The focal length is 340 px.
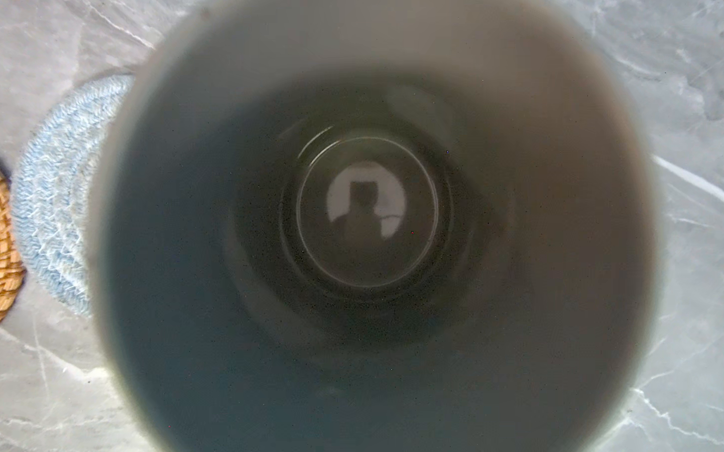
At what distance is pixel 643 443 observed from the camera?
0.587ft

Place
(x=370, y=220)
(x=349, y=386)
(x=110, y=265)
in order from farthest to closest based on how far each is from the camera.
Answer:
1. (x=370, y=220)
2. (x=349, y=386)
3. (x=110, y=265)

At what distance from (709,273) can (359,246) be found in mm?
184

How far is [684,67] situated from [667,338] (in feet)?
0.431

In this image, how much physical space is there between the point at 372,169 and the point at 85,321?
156 mm

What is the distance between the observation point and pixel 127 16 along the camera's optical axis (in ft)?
0.518

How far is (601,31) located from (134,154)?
0.205 m

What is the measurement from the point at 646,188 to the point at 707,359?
204 millimetres

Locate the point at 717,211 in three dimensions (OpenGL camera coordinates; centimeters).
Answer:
(18.5, 0.7, -16.6)

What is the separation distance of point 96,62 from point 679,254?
0.304 m

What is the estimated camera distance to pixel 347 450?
64mm

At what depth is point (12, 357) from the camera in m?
0.175

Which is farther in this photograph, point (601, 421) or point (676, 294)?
point (676, 294)

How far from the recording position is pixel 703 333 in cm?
17.3

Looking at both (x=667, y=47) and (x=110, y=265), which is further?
(x=667, y=47)

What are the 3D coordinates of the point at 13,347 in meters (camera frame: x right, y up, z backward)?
(-0.168, -0.055, -0.174)

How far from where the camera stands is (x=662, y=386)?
0.176 m

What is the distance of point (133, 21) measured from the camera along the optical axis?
0.158 metres

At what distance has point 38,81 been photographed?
0.161 m

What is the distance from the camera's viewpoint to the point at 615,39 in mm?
158

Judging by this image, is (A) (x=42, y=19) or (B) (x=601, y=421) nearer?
(B) (x=601, y=421)

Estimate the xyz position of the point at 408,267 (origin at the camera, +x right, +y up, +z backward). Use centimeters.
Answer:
(2.2, -1.7, -15.7)

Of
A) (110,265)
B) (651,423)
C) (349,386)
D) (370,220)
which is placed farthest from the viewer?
(651,423)
